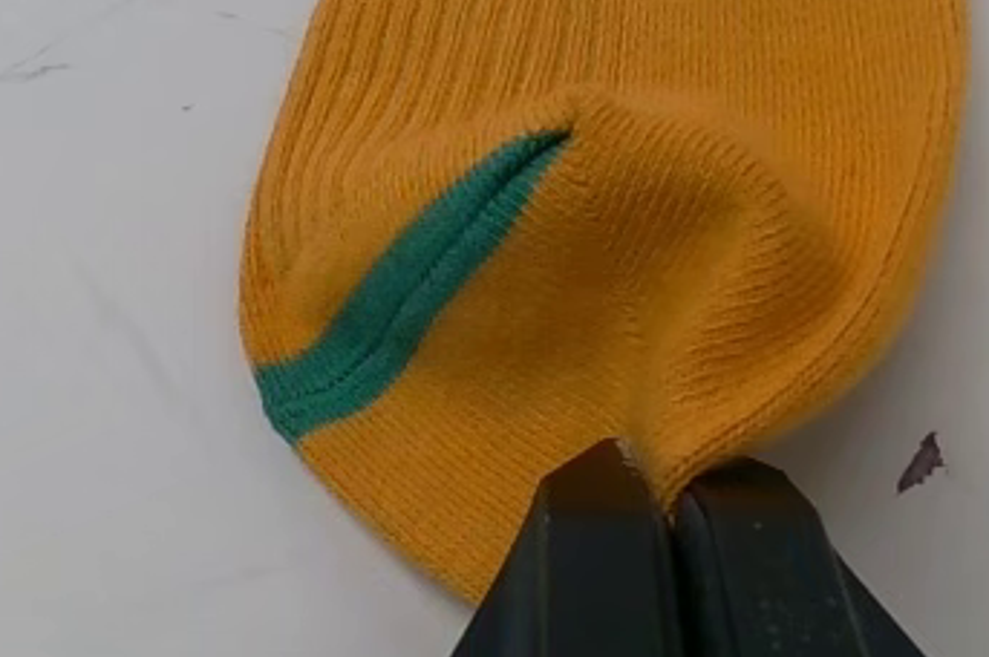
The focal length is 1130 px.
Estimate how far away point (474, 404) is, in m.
0.104
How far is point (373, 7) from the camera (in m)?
0.134
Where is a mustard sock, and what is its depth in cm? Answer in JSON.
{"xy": [609, 157], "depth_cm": 9.2}
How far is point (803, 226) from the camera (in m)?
0.095
